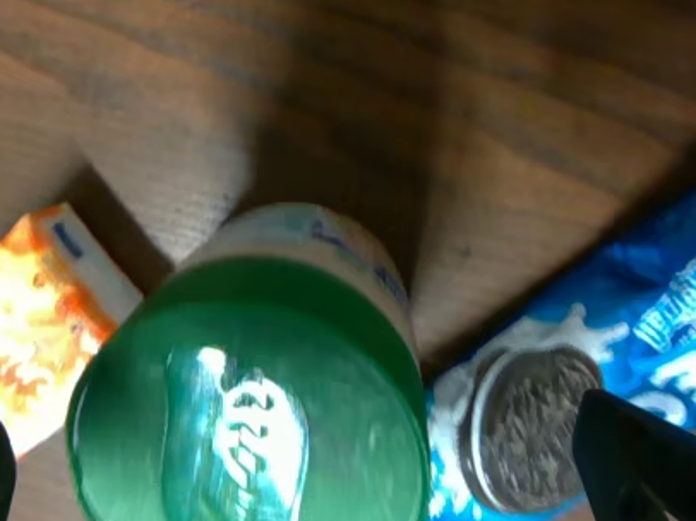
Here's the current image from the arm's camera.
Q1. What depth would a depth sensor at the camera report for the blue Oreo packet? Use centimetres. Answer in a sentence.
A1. The camera's distance to the blue Oreo packet comes out to 13.5 cm.

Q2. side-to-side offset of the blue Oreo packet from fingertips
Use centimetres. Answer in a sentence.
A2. The side offset from the fingertips to the blue Oreo packet works out to 10.1 cm right.

